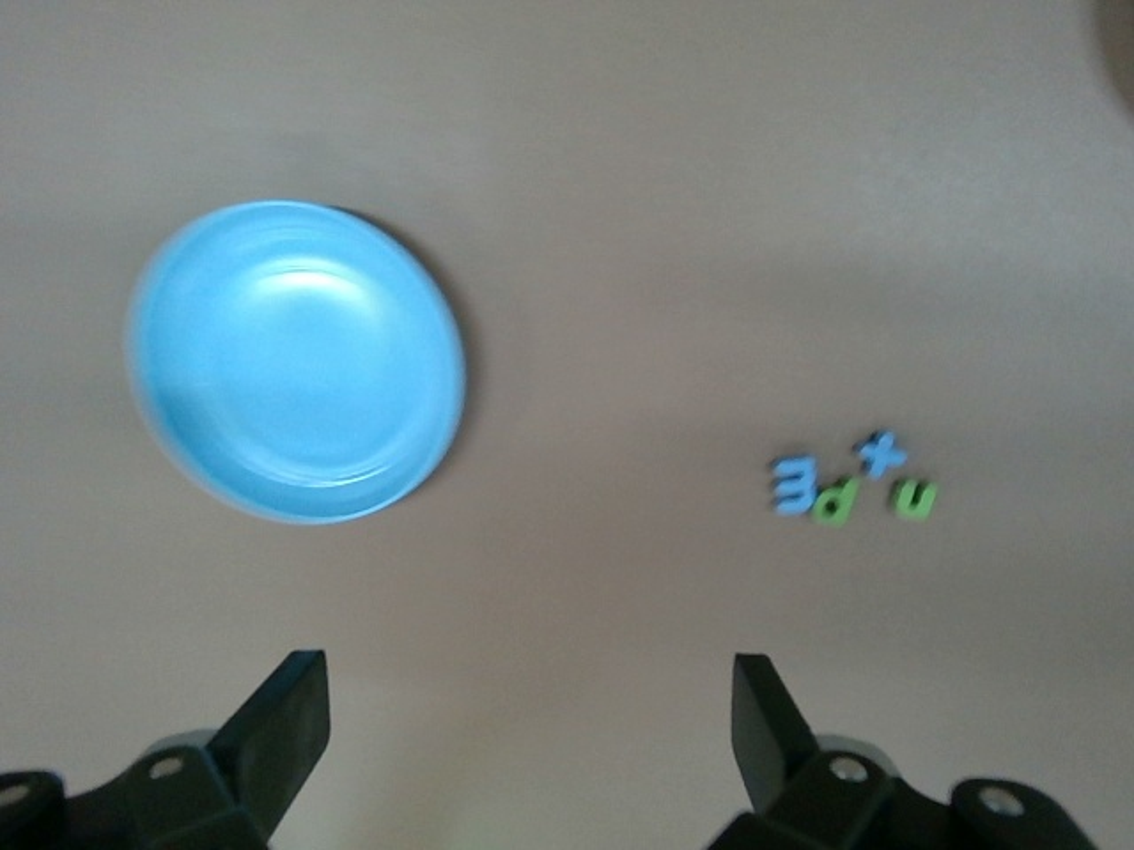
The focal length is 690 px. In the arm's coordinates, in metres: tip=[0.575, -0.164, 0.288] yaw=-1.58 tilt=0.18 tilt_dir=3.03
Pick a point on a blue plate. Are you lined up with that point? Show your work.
Blue plate: pixel (296, 363)
Going straight down, the gripper lands at: (564, 410)
Error right in the picture ≈ -0.167 m
Error up in the picture ≈ 0.034 m
Picture right, in the arm's axes = (cos(yaw), sin(yaw)) = (cos(-1.58), sin(-1.58)) = (-0.009, -1.000)
Picture up, in the arm's axes = (-sin(yaw), cos(yaw)) = (1.000, -0.009)
Move = error right × picture right + error up × picture up = -0.167 × (-0.009, -1.000) + 0.034 × (1.000, -0.009) = (0.036, 0.167) m
New position = tip + move = (0.575, -0.164) + (0.036, 0.167) = (0.611, 0.003) m
Distance to move = √(0.036² + 0.167²) = 0.171 m
Lined up (within 0.02 m)? 0.171 ≥ 0.02, so no
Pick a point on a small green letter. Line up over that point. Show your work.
Small green letter: pixel (833, 505)
Going straight down, the gripper lands at: (564, 410)
Error right in the picture ≈ 0.180 m
Error up in the picture ≈ -0.069 m
Picture right, in the arm's axes = (cos(yaw), sin(yaw)) = (cos(-1.58), sin(-1.58)) = (-0.009, -1.000)
Picture up, in the arm's axes = (-sin(yaw), cos(yaw)) = (1.000, -0.009)
Move = error right × picture right + error up × picture up = 0.180 × (-0.009, -1.000) + (-0.069) × (1.000, -0.009) = (-0.071, -0.179) m
New position = tip + move = (0.575, -0.164) + (-0.071, -0.179) = (0.504, -0.343) m
Distance to move = √((-0.071)² + (-0.179)²) = 0.193 m
Already lined up (within 0.02 m)? 0.193 ≥ 0.02, so no
